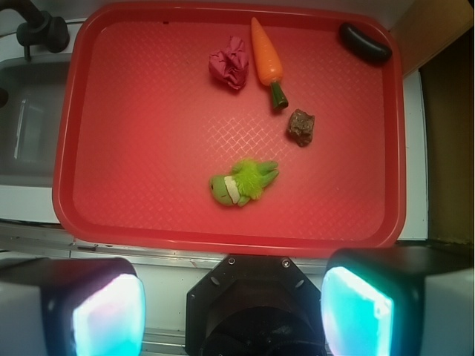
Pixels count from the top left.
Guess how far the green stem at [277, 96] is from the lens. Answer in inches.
That's 11.0 in.

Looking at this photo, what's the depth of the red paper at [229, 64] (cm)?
Maybe 27.3 cm.

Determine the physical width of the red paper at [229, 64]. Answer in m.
It's about 0.044 m across.

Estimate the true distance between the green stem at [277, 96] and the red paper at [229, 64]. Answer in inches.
Best guess: 2.6 in.

